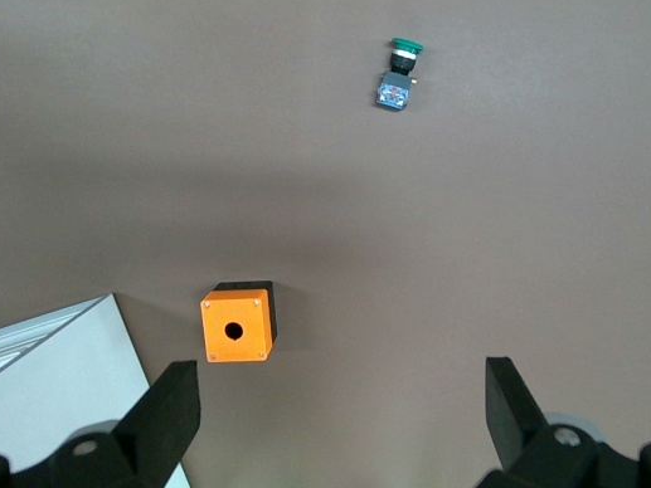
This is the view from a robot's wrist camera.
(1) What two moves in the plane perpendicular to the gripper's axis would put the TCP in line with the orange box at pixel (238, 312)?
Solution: left: 14.5 cm, down: 13.2 cm
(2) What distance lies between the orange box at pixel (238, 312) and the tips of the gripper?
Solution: 44.0 cm
